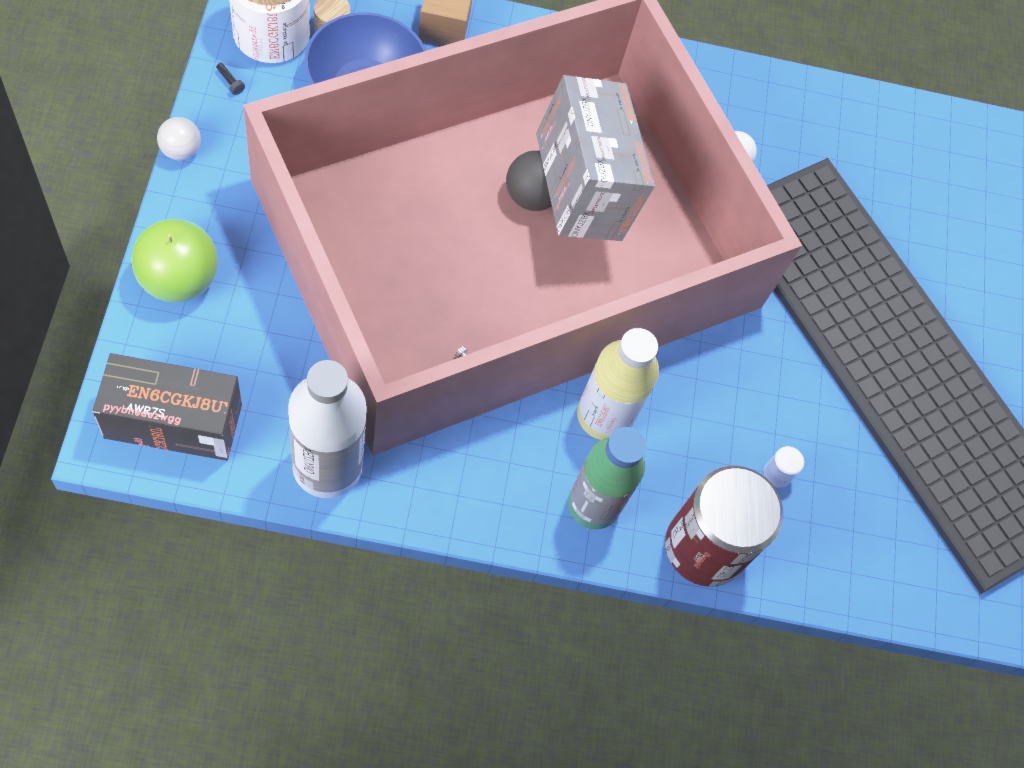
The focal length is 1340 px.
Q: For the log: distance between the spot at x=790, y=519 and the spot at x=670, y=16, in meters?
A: 1.53 m
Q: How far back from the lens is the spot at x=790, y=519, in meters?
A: 1.20 m
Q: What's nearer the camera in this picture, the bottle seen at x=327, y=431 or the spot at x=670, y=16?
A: the bottle seen at x=327, y=431
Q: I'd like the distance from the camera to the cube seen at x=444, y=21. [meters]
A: 1.32 m
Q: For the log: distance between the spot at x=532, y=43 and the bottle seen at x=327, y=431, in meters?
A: 0.45 m
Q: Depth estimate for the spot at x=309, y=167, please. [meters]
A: 1.27 m
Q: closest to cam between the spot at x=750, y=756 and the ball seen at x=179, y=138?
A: the ball seen at x=179, y=138
